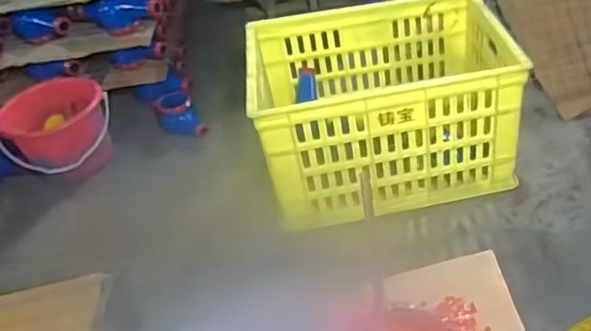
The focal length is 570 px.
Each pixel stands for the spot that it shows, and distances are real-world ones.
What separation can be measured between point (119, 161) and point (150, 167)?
8.3 cm

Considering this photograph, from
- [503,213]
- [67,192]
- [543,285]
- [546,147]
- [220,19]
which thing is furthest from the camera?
[220,19]

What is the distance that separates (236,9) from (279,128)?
0.97 meters

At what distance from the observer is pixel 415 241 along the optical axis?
1.07 metres

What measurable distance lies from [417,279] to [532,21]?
864 mm

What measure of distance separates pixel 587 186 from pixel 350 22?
60.1 cm

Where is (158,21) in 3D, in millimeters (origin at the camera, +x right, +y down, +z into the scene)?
(-328, -358, 1448)

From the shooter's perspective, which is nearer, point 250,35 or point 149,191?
point 250,35

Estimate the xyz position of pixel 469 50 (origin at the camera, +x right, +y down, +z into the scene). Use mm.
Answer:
(402, -266, 1258)

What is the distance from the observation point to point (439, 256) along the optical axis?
104.3cm

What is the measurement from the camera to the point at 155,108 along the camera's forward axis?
1.45 meters

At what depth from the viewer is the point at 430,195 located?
3.690 ft

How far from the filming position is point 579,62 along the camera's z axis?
49.18 inches

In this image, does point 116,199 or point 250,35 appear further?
point 116,199

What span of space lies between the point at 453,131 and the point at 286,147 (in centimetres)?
31.0

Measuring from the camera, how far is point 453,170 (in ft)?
3.58

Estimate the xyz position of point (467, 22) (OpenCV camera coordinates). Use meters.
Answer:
(0.386, -0.321, 1.214)

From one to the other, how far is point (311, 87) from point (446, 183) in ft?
1.24

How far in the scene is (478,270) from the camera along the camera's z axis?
0.68 metres

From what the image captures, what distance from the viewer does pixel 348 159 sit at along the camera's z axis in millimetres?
1055

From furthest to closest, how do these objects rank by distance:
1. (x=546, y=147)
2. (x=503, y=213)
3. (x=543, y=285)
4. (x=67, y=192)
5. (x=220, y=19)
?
(x=220, y=19) > (x=67, y=192) > (x=546, y=147) > (x=503, y=213) > (x=543, y=285)

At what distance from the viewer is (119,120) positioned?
1475mm

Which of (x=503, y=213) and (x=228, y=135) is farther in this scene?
(x=228, y=135)
